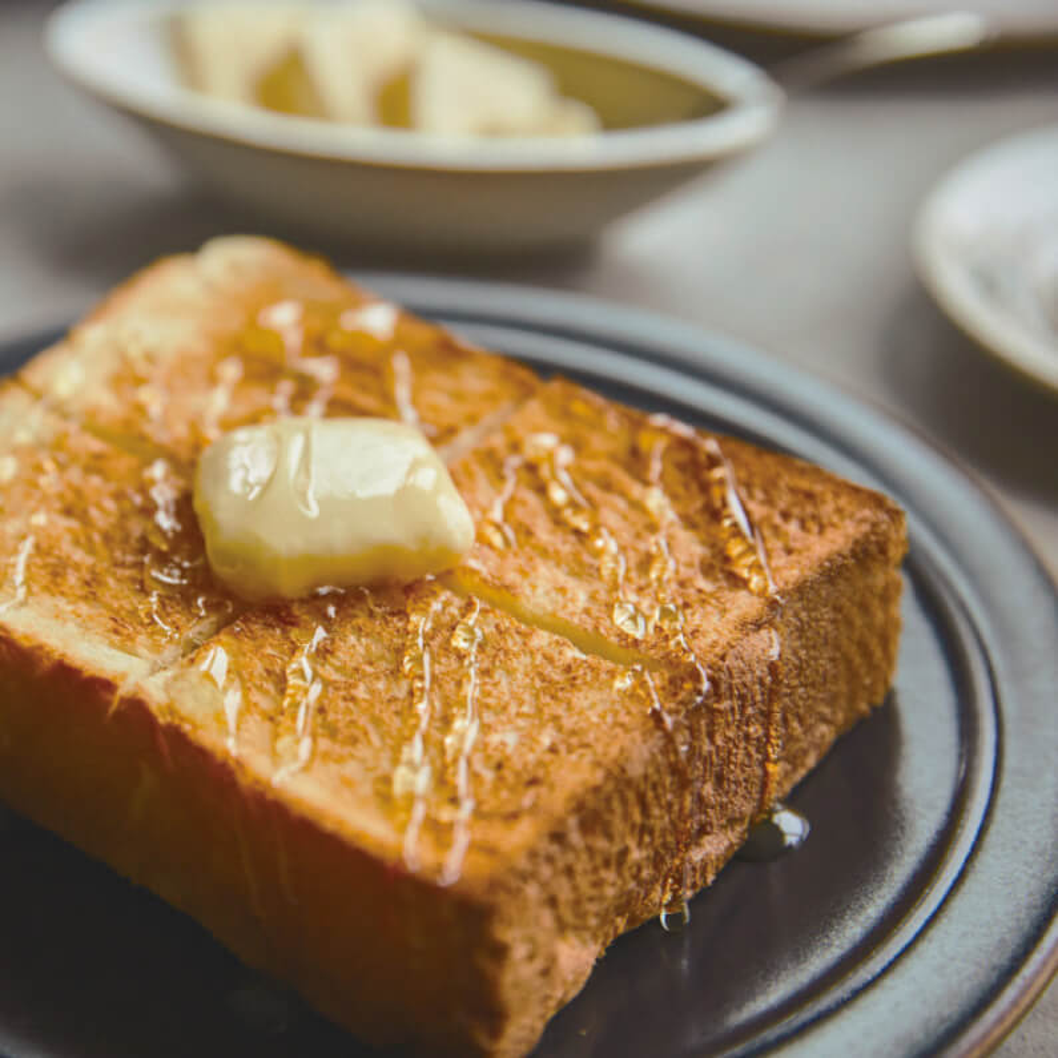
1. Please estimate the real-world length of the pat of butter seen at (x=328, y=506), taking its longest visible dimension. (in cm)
3.3 cm
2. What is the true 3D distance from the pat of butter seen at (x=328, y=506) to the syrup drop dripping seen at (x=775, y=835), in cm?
6.9 cm
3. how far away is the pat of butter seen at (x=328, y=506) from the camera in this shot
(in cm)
21.9 cm
